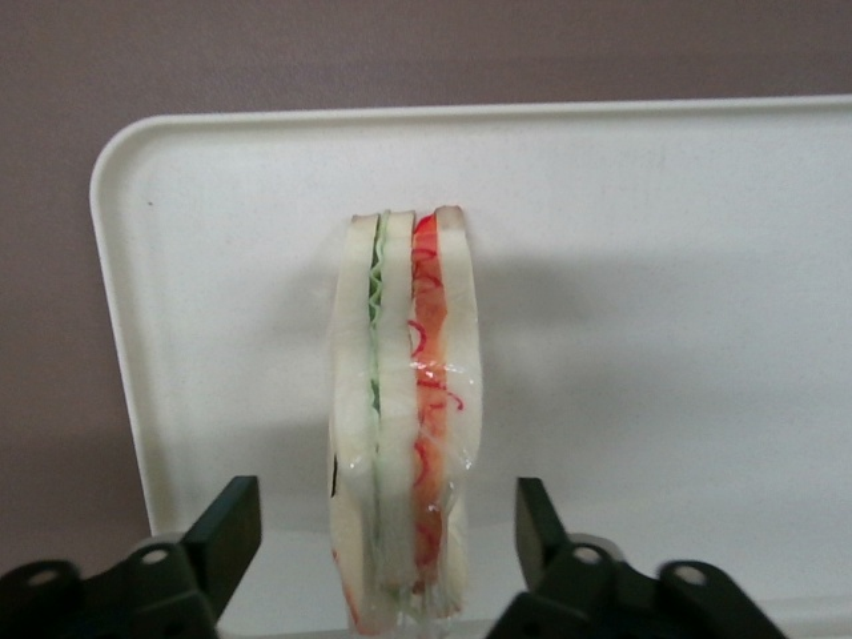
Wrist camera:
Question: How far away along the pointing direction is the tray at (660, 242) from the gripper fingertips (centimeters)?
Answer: The remaining forward travel before the fingers are even with the tray at (660, 242) is 7.6 cm.

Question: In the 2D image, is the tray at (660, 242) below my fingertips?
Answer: No.

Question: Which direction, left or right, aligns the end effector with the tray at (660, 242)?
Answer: To reach the tray at (660, 242), the hand has to go right.

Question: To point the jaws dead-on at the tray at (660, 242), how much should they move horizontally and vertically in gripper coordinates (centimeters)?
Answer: Aligning the claw with the tray at (660, 242) in the end effector's frame takes 11.5 cm to the right and 7.8 cm up.

